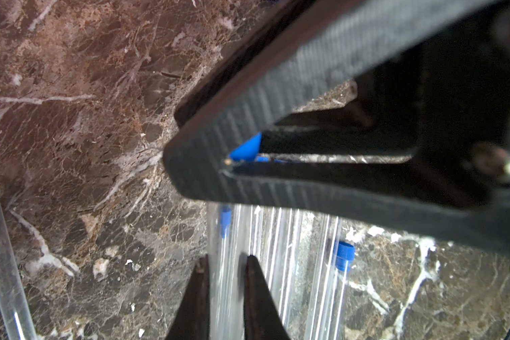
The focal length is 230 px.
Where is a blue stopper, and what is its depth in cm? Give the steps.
Location: (345, 257)
Edges: (342, 271), (347, 243)
Size in the image = √((347 - 342)² + (271 - 243)²) = 28 px
Real size ≈ 2.3 cm
Depth = focal length · real size / size in the image = 230 · 2.3 / 28 = 18.9 cm
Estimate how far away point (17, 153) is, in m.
0.185
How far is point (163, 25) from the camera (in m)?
0.203
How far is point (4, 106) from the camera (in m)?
0.187
